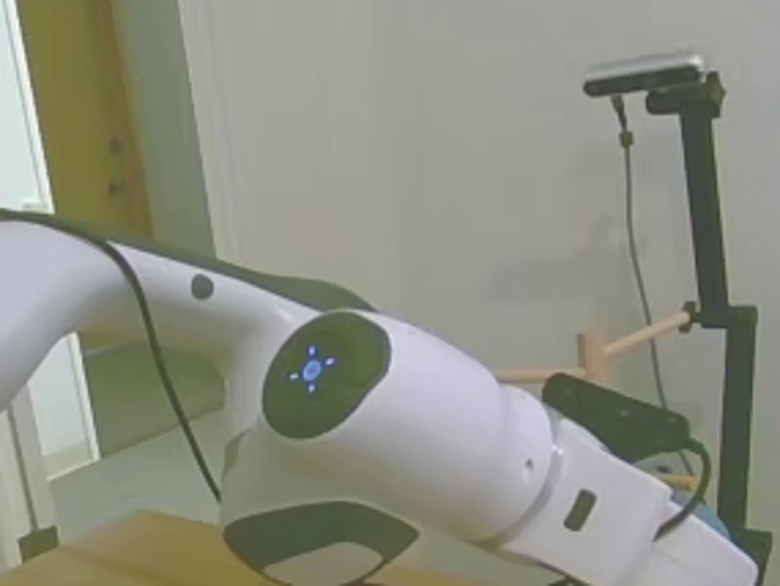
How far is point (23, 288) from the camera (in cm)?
45.9
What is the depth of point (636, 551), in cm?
52.0
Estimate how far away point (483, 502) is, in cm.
53.3
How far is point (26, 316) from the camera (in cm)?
44.4
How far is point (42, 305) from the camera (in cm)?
46.3
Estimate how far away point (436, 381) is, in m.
0.49
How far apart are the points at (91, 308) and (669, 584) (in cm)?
31.6
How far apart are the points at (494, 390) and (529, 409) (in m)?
0.03
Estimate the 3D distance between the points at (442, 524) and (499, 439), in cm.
5.4
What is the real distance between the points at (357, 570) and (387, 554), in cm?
1.7
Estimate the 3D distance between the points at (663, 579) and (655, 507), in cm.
3.9
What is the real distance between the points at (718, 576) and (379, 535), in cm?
17.7
